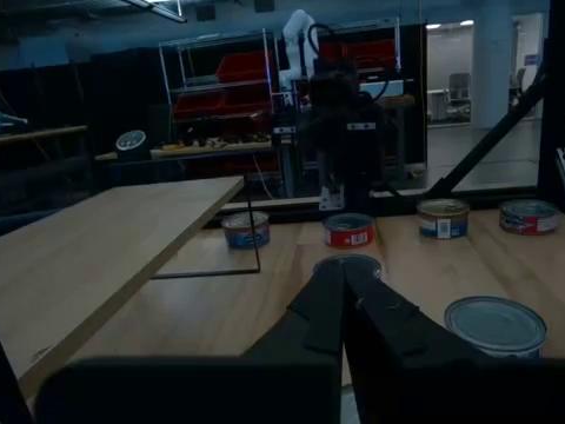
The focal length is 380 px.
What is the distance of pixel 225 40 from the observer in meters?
3.781

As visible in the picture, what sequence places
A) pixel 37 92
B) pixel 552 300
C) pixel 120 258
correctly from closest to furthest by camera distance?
pixel 120 258
pixel 552 300
pixel 37 92

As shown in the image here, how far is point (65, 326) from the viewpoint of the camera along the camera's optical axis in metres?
0.199

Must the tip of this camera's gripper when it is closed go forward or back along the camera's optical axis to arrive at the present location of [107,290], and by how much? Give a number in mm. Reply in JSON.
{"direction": "forward", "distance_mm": 126}

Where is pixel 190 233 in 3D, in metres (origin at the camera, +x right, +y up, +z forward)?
(-0.081, -0.020, 0.346)

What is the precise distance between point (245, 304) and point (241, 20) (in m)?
4.116

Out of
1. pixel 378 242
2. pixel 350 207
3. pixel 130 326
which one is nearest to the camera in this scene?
pixel 130 326

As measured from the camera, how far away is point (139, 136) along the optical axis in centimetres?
159.1

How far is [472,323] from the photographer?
33.8 centimetres

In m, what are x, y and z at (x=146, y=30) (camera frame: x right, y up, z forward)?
(-1.363, 1.834, 3.956)

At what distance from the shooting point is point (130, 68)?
12.599ft

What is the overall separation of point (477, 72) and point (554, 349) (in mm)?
4452

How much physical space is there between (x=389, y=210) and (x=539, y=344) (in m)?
0.456

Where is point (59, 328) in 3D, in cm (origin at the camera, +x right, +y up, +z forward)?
(-11.2, -5.8, 19.9)

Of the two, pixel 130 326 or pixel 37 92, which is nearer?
pixel 130 326

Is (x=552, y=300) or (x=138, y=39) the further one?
(x=138, y=39)

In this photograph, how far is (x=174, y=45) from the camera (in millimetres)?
3786

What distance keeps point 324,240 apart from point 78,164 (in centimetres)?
355.1

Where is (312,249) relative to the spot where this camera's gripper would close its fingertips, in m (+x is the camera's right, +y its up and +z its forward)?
(0.032, -0.041, 0.517)

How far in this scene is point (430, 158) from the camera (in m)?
3.503

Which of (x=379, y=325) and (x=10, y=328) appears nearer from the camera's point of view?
(x=379, y=325)

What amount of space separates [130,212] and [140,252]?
0.140 m

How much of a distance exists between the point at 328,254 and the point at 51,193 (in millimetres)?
3526

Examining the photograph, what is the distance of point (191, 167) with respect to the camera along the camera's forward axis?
3.759 meters

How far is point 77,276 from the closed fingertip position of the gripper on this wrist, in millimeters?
215

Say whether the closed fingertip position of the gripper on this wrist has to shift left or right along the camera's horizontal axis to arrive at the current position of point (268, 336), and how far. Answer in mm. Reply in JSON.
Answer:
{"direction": "left", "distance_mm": 21}

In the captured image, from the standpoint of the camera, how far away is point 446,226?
58.7cm
